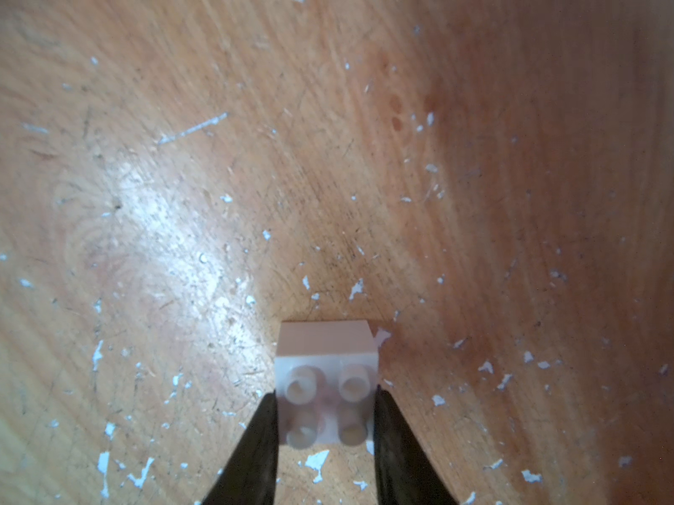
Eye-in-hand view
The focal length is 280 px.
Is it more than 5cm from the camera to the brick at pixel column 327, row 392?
Yes.
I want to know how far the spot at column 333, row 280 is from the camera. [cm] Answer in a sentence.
It's about 10.0cm away.
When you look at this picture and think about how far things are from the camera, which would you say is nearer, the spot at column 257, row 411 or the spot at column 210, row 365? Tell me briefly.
Looks like the spot at column 257, row 411.
